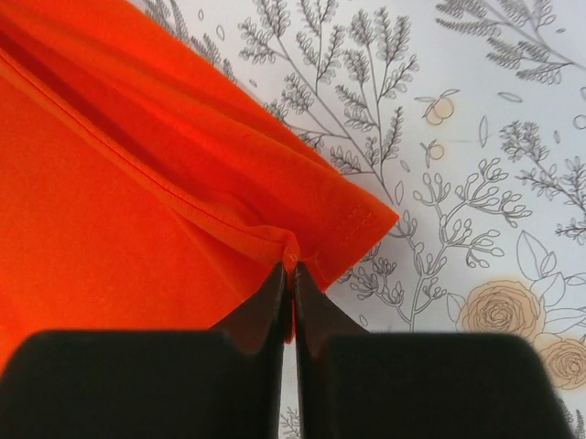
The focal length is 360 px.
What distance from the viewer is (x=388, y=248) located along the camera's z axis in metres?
0.182

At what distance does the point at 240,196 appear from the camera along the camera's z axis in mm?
181

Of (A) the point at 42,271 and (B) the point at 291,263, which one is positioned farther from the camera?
(A) the point at 42,271

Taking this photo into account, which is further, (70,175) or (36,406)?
(70,175)

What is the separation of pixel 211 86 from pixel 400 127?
0.308 ft

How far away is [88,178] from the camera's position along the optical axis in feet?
0.644

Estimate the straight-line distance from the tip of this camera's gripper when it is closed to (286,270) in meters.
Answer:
0.015

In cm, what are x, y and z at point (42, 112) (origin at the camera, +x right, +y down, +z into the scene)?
(-13.7, -6.0, 19.4)

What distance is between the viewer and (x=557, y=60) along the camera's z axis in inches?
6.27

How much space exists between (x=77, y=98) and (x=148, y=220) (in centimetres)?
7.3

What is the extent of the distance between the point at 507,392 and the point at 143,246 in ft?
0.640

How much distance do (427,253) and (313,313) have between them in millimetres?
109

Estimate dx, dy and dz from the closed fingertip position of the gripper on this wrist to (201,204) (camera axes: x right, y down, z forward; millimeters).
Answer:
(-44, -29, 28)

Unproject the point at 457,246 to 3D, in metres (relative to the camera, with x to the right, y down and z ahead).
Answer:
(0.081, 0.011, 0.178)

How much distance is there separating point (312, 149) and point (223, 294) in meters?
0.090

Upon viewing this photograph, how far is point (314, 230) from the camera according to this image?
0.176m

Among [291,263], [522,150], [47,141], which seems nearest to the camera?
[291,263]

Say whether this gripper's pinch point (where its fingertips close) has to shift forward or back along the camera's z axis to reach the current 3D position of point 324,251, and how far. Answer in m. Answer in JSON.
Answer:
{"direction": "forward", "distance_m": 0.028}

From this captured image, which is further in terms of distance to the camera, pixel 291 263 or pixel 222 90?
pixel 222 90

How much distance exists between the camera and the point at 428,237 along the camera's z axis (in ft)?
0.586

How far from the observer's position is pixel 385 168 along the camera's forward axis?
17.6 cm

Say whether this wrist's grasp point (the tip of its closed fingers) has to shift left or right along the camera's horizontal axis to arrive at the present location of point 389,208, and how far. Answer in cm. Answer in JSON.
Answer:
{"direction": "right", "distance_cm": 4.7}

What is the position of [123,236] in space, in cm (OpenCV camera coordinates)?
(-9.4, 0.7, 19.8)

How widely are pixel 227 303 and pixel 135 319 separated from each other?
2.23 inches

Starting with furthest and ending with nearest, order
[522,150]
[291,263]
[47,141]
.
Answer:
[47,141] > [522,150] > [291,263]

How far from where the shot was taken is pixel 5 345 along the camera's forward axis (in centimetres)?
22.0

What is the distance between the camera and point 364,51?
169 millimetres
